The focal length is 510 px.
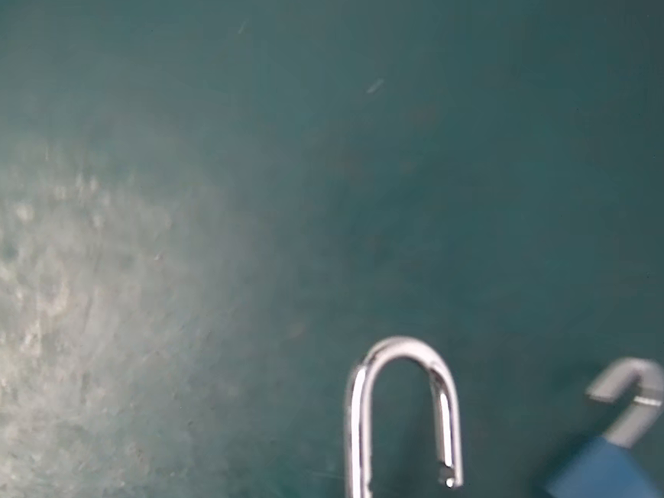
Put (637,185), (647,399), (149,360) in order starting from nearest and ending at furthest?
1. (149,360)
2. (647,399)
3. (637,185)

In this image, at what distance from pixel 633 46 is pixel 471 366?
0.424ft

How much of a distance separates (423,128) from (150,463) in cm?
13.1

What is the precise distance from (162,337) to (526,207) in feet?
0.407

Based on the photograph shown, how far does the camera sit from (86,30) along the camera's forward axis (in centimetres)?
16.9

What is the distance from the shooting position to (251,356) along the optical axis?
15.0 cm

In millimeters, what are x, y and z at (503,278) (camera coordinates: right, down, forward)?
(55, 10, 171)

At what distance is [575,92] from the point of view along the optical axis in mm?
194

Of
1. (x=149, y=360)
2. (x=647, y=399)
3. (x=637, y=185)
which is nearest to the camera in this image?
(x=149, y=360)

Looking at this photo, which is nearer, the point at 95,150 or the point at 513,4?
the point at 95,150

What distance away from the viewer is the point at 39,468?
13.2 cm

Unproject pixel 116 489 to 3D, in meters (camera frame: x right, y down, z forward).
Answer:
(-0.060, 0.063, 0.134)

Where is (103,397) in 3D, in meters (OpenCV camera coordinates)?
(-0.065, 0.040, 0.140)

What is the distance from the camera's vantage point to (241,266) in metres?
0.157

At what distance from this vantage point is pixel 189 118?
0.548ft

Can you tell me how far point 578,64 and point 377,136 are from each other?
0.080m

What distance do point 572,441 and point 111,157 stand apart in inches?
6.50

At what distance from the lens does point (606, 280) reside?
0.177 m

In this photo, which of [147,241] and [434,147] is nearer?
[147,241]

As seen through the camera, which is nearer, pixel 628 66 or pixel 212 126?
pixel 212 126

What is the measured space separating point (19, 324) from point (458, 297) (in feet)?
0.433

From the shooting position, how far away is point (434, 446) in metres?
0.152

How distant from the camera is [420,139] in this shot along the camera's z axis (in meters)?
0.179
